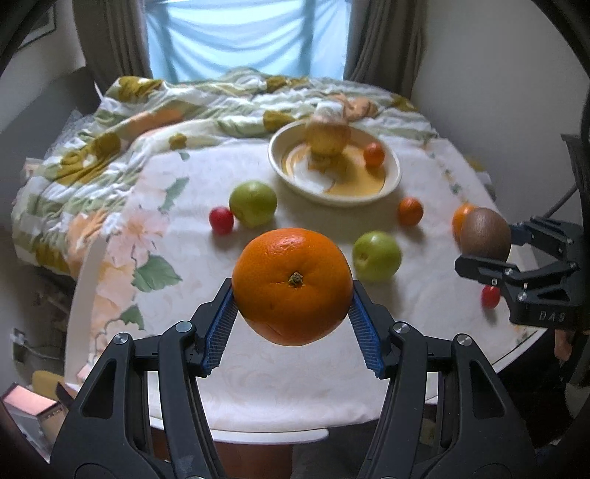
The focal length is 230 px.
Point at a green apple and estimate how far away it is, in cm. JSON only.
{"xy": [376, 255], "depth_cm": 20.8}
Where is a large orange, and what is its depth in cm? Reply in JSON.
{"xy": [292, 286], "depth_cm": 8.7}
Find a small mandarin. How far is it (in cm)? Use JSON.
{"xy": [410, 211], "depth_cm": 26.6}
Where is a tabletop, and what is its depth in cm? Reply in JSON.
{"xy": [280, 387], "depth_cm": 16.9}
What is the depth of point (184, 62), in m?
1.088
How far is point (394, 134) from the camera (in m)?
0.781
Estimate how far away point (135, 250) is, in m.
0.242
